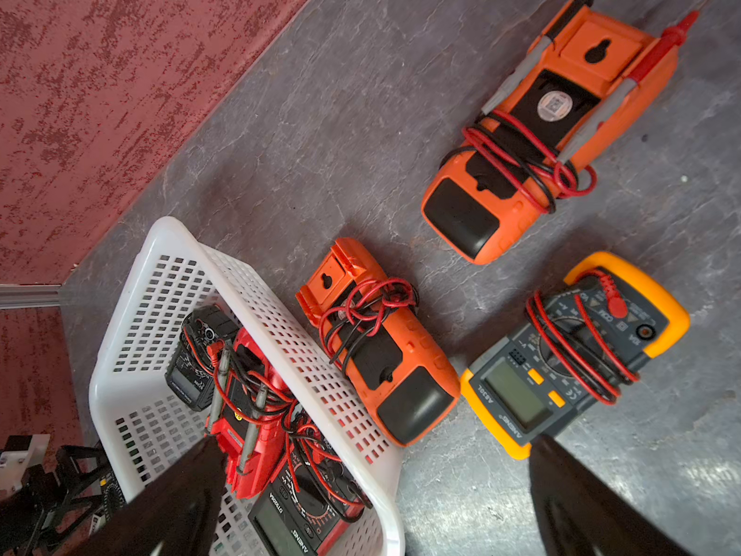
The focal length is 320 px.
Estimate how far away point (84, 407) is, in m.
0.608
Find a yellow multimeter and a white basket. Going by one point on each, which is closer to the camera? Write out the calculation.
Yellow multimeter: at (528, 385), depth ≈ 22.3 cm
White basket: at (184, 276), depth ≈ 36.5 cm
Comparison: 22.3 < 36.5
Answer: yellow multimeter
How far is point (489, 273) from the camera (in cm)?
26.9
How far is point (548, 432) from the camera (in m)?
0.215
